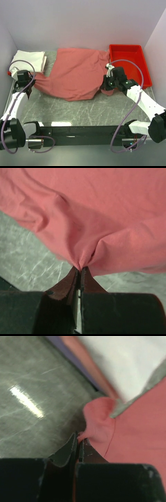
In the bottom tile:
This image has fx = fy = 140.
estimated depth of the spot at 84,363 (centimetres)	23.2
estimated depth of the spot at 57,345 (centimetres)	23.9
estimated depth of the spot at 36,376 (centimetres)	25.0
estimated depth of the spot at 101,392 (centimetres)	30.7
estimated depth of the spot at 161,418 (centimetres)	37.5
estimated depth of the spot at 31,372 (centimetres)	24.7
